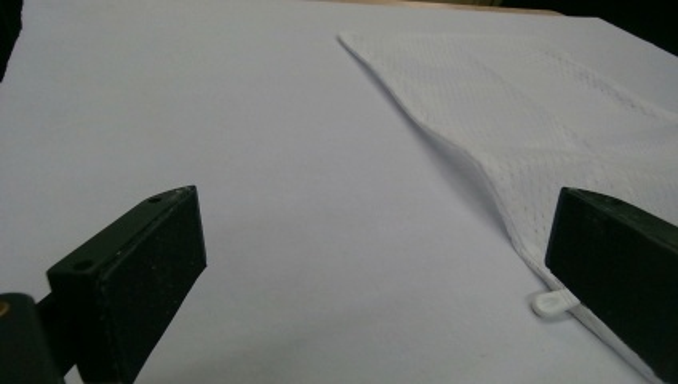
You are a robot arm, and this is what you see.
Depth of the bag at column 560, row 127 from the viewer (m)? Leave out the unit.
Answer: 0.304
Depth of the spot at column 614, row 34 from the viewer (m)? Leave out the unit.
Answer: 0.536
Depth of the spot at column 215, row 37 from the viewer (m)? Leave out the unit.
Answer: 0.309
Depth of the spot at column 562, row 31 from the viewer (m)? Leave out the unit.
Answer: 0.504
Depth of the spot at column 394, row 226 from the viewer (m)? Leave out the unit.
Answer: 0.192
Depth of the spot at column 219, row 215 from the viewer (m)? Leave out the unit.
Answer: 0.177
